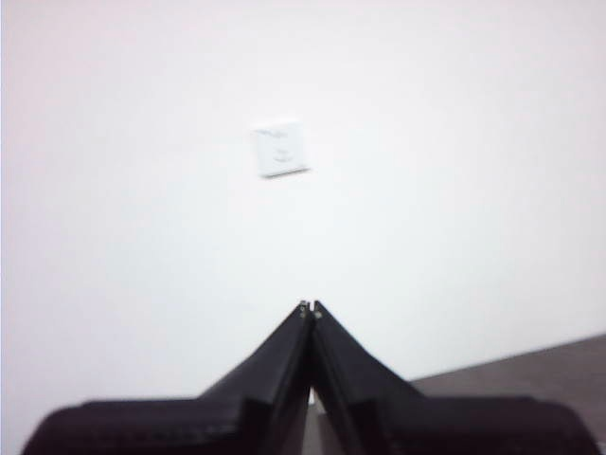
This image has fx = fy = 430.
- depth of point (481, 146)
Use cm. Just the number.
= 85.7
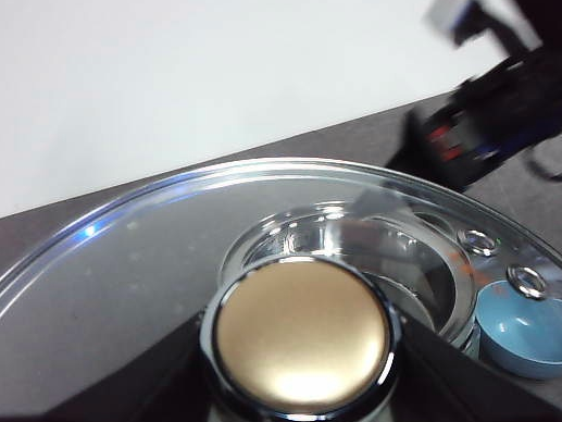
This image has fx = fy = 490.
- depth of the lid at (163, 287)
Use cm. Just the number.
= 19.4
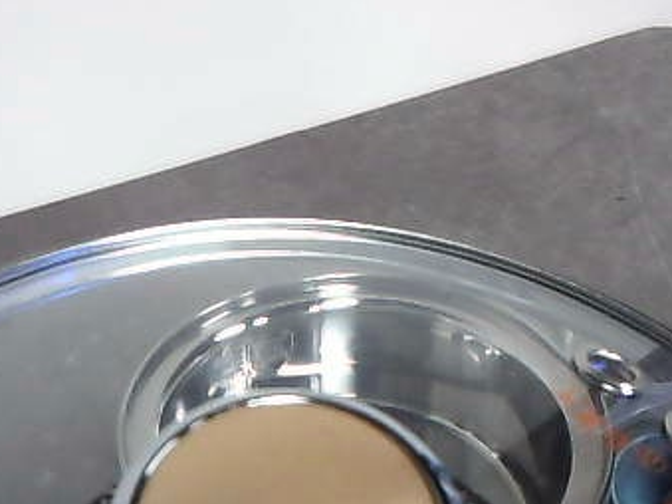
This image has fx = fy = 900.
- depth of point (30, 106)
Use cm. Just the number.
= 81.2
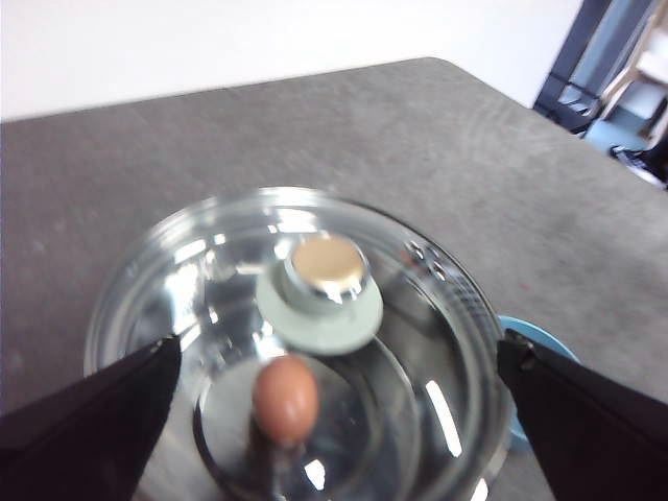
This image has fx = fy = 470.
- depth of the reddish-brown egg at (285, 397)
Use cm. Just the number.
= 30.6
